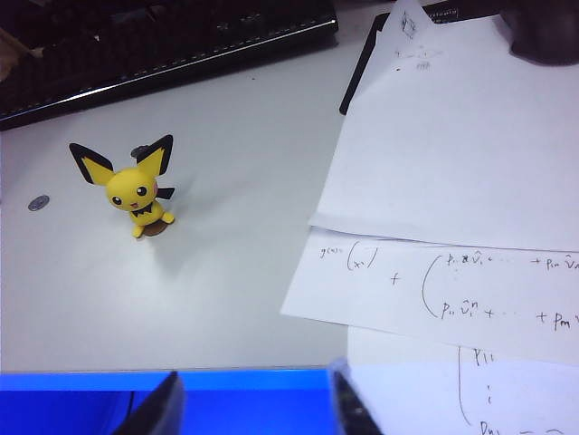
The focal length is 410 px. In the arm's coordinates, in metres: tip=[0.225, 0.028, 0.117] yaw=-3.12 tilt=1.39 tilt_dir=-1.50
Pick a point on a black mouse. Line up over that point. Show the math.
Black mouse: pixel (544, 26)
Spot straight below the gripper: below the picture
Offset right in the picture ≈ 0.192 m
Offset up in the picture ≈ 0.306 m
Picture right, in the arm's axes = (cos(yaw), sin(yaw)) = (cos(-3.12), sin(-3.12)) = (-1.000, -0.022)
Picture up, in the arm's axes = (-sin(yaw), cos(yaw)) = (0.022, -1.000)
Move = offset right × picture right + offset up × picture up = 0.192 × (-1.000, -0.022) + 0.306 × (0.022, -1.000) = (-0.185, -0.310) m
New position = tip + move = (0.225, 0.028) + (-0.185, -0.310) = (0.040, -0.282) m
Distance to move = √((-0.185)² + (-0.310)²) = 0.361 m
Lined up before moving (within 0.02 m)? 0.361 ≥ 0.02, so no
